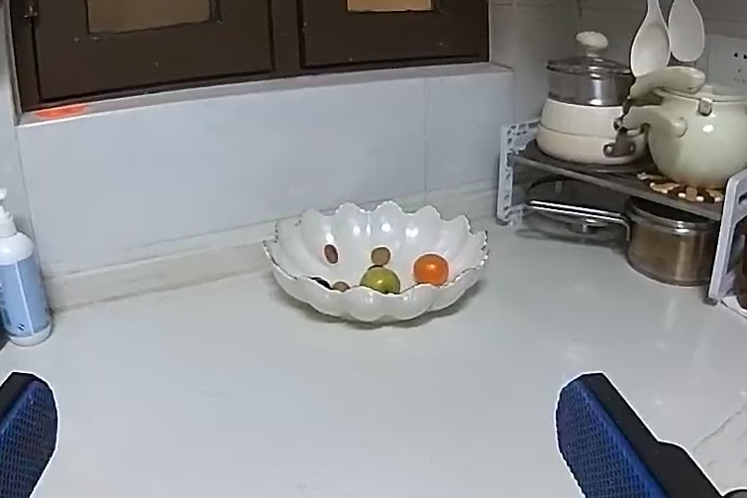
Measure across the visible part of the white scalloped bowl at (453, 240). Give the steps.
Real span ≈ 27.3 cm
Edges: (271, 266), (487, 260)
Span in the image = √((487 − 271)² + (266 − 260)²) = 216 px
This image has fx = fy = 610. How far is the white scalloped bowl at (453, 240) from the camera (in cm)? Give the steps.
Distance = focal length × real span ÷ span in the image = 610 × 27.3 ÷ 216 = 77.1 cm
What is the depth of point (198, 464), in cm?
48.4
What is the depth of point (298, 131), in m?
0.852
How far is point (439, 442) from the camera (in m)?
0.497
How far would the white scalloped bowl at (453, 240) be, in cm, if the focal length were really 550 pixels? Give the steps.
Distance = focal length × real span ÷ span in the image = 550 × 27.3 ÷ 216 = 69.5 cm
